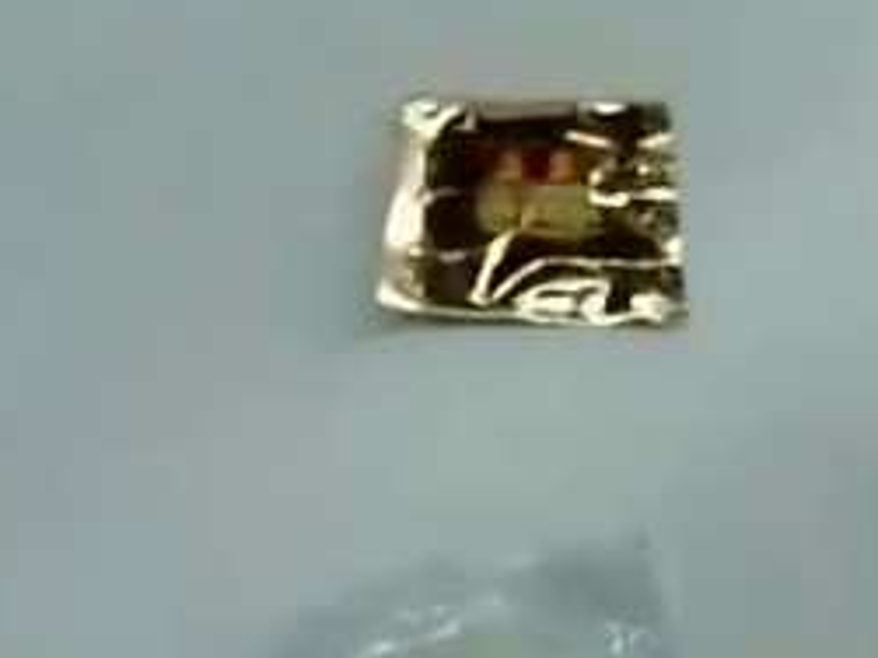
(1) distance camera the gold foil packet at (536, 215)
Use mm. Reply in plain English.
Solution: Seen from the camera, the gold foil packet at (536, 215) lies at a depth of 156 mm.
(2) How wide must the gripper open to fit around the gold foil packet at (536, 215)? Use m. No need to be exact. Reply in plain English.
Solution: The real width of the gold foil packet at (536, 215) is roughly 0.06 m.
